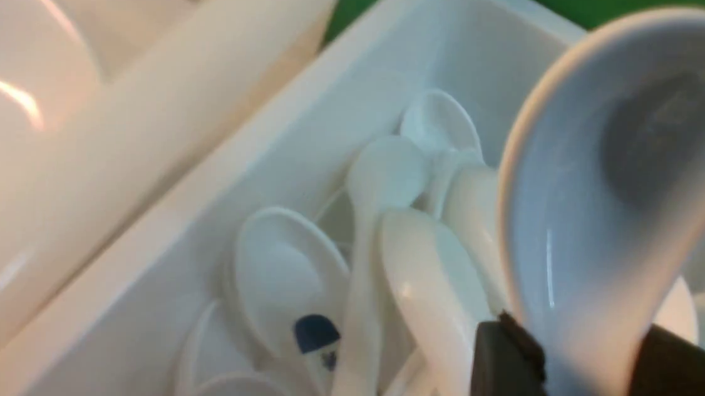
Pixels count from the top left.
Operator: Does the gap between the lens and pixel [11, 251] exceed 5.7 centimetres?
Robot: Yes.
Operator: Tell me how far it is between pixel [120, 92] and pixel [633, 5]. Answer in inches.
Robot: About 8.5 inches, straight-line.
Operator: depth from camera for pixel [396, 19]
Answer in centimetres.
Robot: I'd say 25.2 centimetres.
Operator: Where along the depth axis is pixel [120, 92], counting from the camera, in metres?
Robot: 0.142 metres or so.
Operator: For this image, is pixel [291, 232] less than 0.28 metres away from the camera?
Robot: Yes.
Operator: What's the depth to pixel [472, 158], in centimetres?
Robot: Around 23.6 centimetres.
